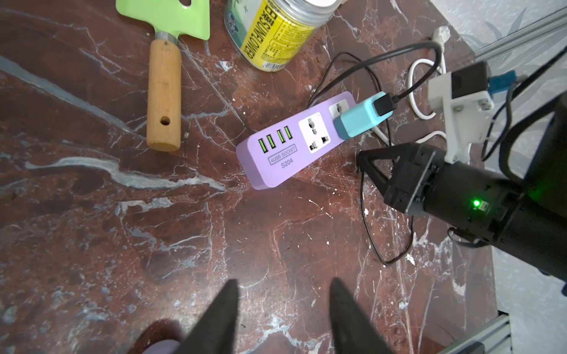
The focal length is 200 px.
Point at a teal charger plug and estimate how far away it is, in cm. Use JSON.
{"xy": [361, 118], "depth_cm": 19.7}
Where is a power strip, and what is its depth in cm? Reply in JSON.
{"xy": [278, 150], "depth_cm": 18.6}
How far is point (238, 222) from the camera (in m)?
0.192
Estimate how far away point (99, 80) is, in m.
0.149
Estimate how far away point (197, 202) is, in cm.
17.5
